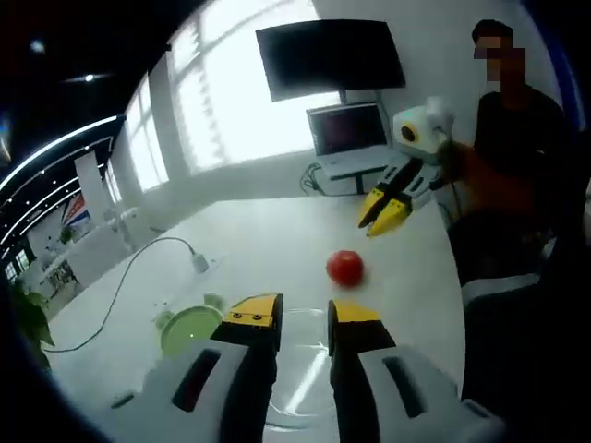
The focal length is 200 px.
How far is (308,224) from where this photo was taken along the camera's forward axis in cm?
62.1

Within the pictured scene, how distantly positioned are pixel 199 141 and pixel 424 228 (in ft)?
6.484

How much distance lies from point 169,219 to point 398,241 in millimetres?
3127

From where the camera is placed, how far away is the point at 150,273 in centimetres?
49.8

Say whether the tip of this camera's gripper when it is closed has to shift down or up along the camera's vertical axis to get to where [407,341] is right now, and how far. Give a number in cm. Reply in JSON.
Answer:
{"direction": "down", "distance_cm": 13.1}

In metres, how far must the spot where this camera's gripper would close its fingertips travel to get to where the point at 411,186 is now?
0.192

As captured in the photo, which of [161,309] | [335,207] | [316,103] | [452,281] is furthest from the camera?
[316,103]

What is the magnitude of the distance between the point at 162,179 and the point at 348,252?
9.661ft

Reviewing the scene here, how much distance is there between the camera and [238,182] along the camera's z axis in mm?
1636

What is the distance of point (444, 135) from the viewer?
0.186 m

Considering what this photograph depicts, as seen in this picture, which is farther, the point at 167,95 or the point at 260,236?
the point at 167,95

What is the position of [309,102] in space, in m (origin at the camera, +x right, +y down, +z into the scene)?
(0.046, -0.699, 1.090)

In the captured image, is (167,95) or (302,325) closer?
(302,325)

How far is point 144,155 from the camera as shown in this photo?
91.86 inches

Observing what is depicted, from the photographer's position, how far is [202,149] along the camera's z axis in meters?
1.684

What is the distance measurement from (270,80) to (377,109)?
506 millimetres

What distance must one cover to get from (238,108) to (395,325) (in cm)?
161.1

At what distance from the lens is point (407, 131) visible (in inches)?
8.15

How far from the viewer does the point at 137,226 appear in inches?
78.92

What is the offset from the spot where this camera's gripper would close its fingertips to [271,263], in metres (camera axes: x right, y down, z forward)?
(-0.072, 0.071, 0.339)

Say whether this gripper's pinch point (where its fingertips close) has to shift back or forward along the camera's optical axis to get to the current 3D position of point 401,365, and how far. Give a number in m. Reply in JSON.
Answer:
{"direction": "back", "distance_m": 0.078}

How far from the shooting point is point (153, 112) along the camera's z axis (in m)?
1.825

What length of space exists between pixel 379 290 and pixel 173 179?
2665 mm

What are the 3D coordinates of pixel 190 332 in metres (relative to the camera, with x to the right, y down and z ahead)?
(-0.214, 0.227, 0.277)

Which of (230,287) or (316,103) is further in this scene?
(316,103)

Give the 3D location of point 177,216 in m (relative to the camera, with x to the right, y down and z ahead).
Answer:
(-1.784, 0.036, 2.388)

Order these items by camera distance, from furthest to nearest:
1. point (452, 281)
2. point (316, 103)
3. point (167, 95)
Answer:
1. point (167, 95)
2. point (316, 103)
3. point (452, 281)
